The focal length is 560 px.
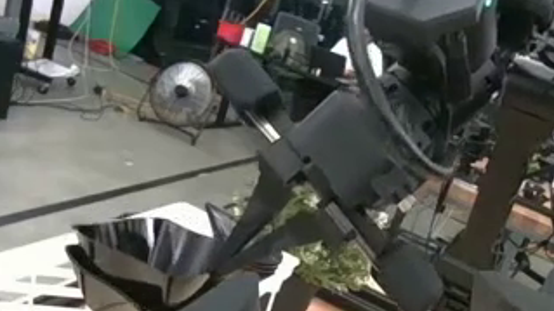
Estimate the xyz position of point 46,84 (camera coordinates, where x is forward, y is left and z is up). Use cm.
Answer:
(433.4, 169.6, 51.5)

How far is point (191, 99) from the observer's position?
4456 millimetres

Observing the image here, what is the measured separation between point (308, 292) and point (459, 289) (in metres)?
0.199

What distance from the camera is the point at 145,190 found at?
10.417ft

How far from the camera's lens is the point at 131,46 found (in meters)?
4.735

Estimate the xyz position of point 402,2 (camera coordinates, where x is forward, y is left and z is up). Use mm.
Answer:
(273, -60, 73)

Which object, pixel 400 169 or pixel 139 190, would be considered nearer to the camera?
pixel 400 169

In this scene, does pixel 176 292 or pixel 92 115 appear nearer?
pixel 176 292

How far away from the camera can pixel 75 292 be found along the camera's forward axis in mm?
368

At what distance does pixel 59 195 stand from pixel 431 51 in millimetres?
2768

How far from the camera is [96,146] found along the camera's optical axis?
11.848 ft

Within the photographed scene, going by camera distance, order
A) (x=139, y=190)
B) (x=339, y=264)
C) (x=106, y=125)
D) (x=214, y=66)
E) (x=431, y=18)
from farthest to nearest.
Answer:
(x=106, y=125) → (x=139, y=190) → (x=339, y=264) → (x=214, y=66) → (x=431, y=18)

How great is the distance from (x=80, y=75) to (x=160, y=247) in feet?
15.458

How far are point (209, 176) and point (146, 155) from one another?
0.426 metres

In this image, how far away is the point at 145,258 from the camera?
357 mm

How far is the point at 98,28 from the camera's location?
187.64 inches

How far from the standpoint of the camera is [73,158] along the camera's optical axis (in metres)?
3.313
